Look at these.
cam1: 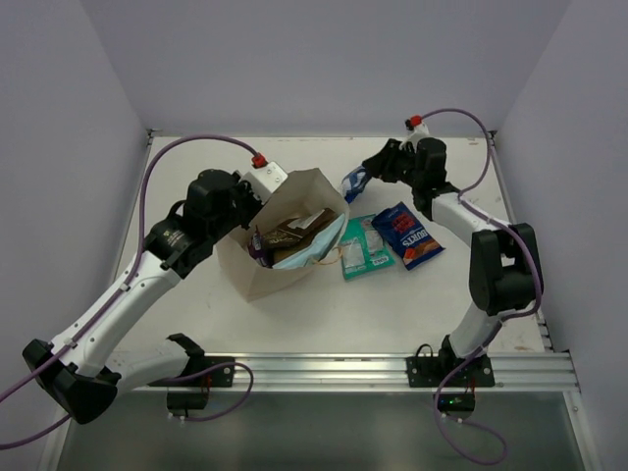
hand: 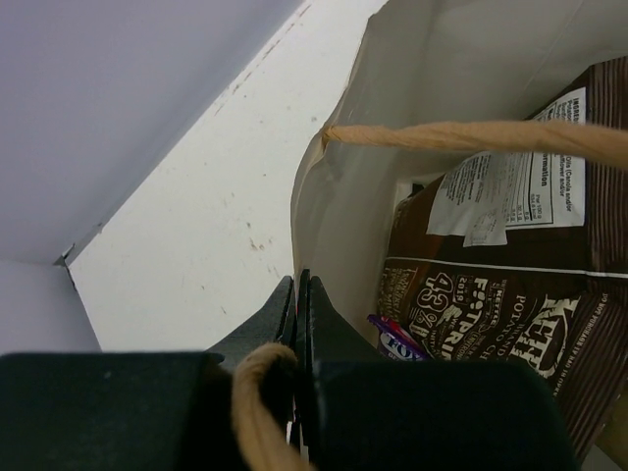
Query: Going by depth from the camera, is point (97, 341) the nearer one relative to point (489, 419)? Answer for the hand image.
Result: No.
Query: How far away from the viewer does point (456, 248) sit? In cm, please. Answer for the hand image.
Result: 28.8 centimeters.
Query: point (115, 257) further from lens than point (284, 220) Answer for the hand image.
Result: Yes.
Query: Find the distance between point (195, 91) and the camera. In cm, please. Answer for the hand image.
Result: 59.5 centimeters.
